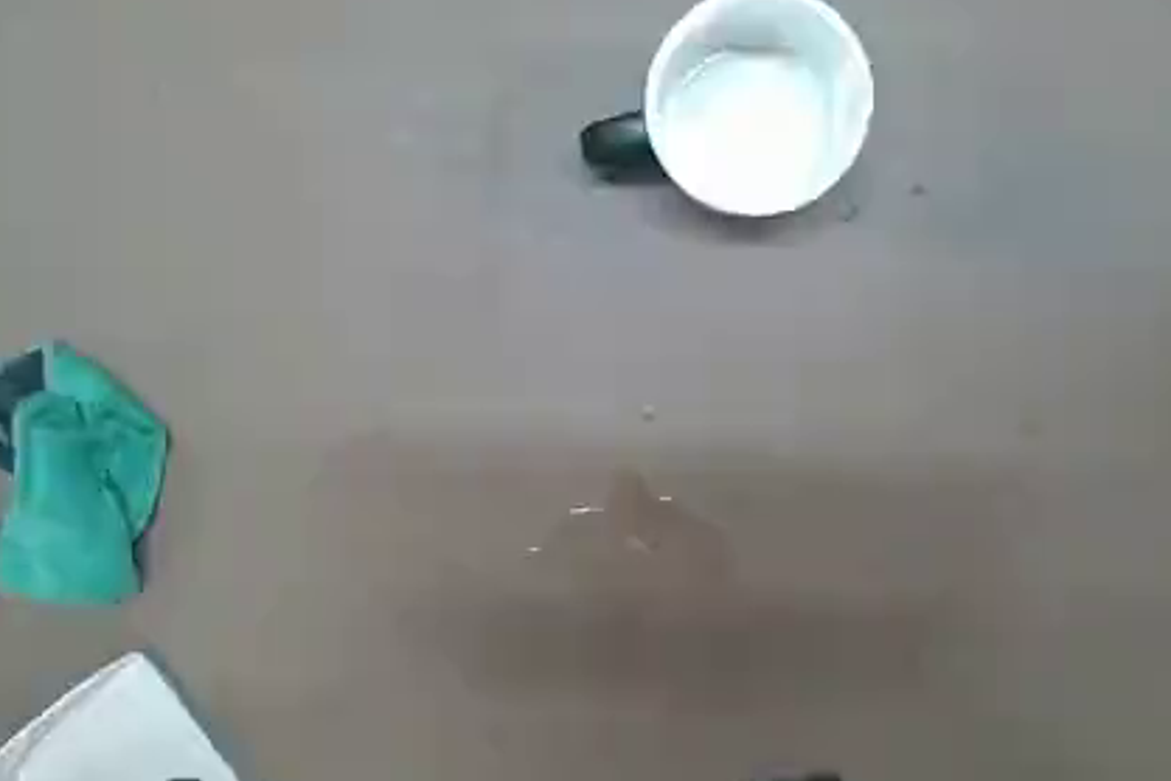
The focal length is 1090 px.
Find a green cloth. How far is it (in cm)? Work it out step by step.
Position in the image: (94, 445)
Edge pixels: (59, 601), (101, 369)
Apparent size = √((101 - 59)² + (601 - 369)²) = 236 px
Real size ≈ 12.5 cm
Depth = focal length × real size / apparent size = 1090 × 12.5 / 236 = 57.7 cm
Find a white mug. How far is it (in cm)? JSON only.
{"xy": [759, 88], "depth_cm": 52.1}
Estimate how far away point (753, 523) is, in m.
0.575
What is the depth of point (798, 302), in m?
0.553
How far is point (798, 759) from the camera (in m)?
0.596
